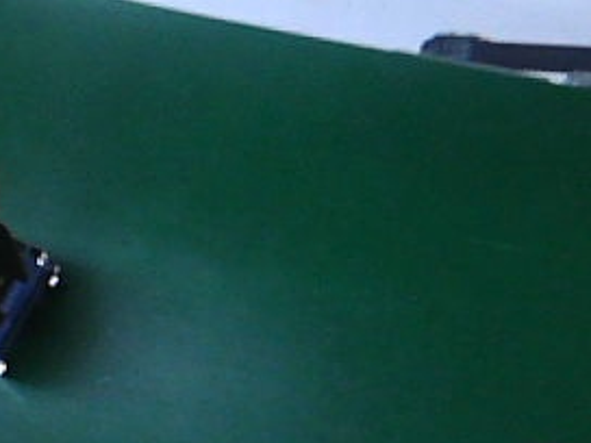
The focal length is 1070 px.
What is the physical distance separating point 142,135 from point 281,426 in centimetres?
8.8

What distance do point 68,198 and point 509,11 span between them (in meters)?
0.188

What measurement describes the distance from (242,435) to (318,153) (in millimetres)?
80

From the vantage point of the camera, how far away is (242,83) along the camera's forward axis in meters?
0.300

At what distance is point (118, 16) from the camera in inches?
12.00

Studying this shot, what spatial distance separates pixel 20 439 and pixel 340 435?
0.263 ft

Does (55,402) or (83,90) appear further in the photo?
(83,90)

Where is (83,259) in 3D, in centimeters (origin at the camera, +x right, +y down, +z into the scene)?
(-5.6, 1.0, 28.0)

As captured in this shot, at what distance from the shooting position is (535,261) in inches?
11.31

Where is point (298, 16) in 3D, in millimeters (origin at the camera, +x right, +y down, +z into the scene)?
(1, -74, 389)

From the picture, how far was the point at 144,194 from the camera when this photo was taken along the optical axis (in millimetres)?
287

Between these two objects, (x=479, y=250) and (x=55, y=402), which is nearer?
(x=55, y=402)

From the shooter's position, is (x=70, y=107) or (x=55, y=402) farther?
(x=70, y=107)

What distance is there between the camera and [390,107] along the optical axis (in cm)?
30.0

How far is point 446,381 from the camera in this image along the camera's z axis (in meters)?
0.275

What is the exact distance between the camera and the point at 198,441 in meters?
0.266

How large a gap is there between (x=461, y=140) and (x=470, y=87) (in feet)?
0.053

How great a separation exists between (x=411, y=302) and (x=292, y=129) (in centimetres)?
5.8

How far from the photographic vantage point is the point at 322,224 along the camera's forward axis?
28.7 centimetres

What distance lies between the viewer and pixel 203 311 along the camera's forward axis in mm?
277

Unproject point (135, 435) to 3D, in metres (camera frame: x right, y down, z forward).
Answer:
(-0.040, 0.054, 0.265)
